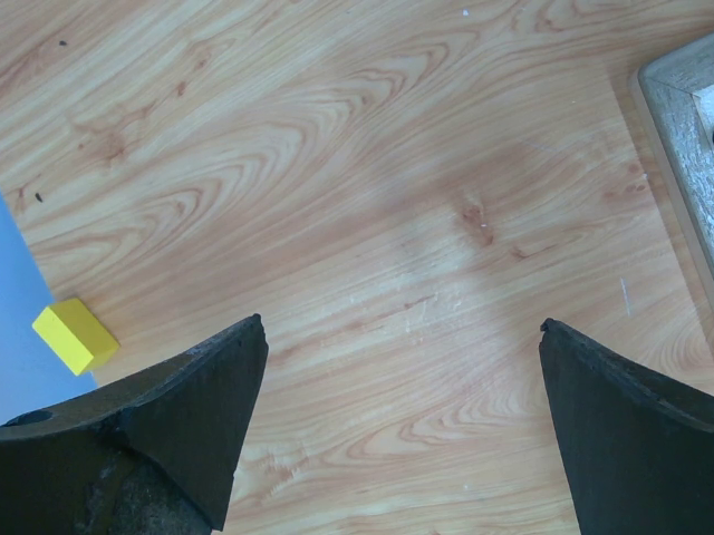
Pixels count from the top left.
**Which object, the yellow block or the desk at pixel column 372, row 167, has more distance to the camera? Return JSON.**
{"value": "yellow block"}

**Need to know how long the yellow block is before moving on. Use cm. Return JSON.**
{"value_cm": 5.4}

